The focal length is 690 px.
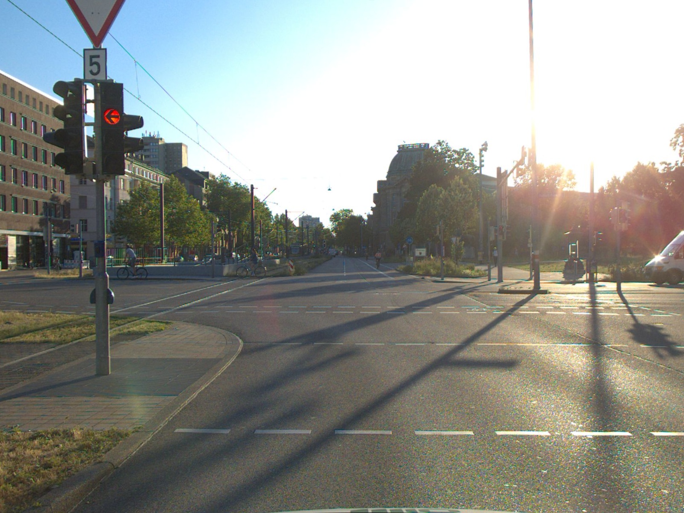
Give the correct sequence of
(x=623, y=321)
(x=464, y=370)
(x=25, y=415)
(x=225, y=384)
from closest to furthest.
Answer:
(x=25, y=415), (x=225, y=384), (x=464, y=370), (x=623, y=321)

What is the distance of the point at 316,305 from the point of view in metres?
20.2

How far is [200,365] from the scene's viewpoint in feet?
30.9

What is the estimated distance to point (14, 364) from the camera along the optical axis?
32.6ft

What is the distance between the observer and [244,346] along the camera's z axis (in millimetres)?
11638

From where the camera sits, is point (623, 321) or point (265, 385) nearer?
point (265, 385)

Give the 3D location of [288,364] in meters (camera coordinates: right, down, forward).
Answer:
(-0.74, 1.43, 9.61)

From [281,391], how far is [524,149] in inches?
1094

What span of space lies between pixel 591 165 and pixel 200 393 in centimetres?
4124

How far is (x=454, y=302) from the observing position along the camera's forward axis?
21.5 metres

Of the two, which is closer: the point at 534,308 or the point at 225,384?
the point at 225,384

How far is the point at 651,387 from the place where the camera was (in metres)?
8.00

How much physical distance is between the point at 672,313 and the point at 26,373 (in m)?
15.7

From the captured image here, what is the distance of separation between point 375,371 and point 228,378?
1.96 metres

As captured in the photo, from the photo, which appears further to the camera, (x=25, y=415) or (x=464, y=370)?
(x=464, y=370)

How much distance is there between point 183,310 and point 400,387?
40.8 ft

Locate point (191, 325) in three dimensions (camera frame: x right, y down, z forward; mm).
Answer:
(-3196, 1399, 14842)

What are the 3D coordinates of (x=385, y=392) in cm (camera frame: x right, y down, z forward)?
(48, 144, 766)

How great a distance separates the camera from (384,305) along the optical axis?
66.0 feet

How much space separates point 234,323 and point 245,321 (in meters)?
0.45

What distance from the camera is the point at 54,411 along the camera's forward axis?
6746 millimetres

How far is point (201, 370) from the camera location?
9.10m

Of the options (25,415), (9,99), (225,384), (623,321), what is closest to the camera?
(25,415)
